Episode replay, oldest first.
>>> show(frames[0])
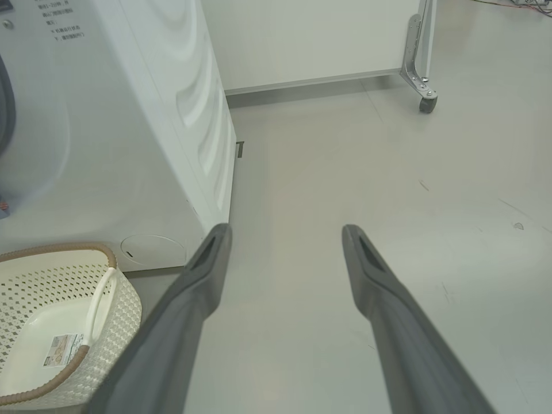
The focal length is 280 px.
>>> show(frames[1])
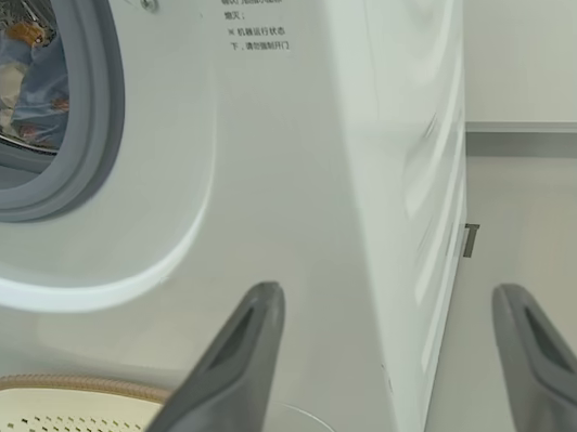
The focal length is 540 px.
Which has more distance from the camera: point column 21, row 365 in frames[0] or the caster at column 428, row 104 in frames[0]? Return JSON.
{"answer": "caster at column 428, row 104 in frames[0]"}
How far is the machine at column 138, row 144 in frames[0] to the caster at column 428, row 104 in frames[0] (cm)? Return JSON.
{"answer_cm": 81}
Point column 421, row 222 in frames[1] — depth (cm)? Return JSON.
{"answer_cm": 42}
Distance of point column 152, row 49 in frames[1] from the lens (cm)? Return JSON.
{"answer_cm": 28}
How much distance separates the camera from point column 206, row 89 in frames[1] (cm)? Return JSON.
{"answer_cm": 27}
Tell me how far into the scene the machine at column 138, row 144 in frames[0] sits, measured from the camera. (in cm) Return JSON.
{"answer_cm": 32}
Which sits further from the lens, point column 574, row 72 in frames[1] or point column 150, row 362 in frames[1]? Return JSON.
{"answer": "point column 574, row 72 in frames[1]"}
